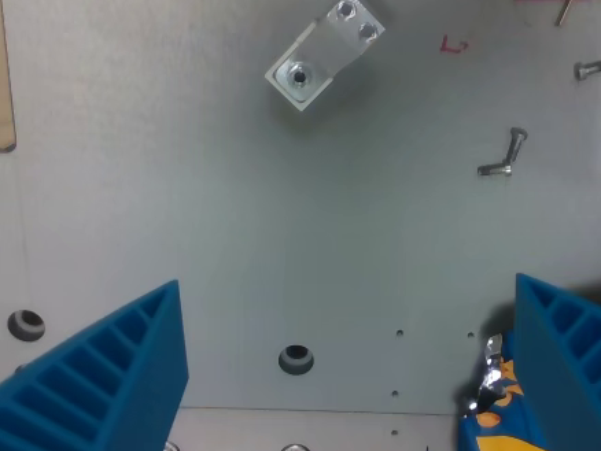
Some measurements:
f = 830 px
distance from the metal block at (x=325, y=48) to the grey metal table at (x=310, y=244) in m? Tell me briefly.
0.103 metres
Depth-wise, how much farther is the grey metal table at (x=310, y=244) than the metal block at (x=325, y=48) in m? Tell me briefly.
Something like 0.060 metres.
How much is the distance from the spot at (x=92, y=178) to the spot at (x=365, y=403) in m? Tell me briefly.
They're about 0.181 metres apart.
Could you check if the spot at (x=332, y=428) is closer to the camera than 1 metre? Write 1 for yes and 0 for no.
1
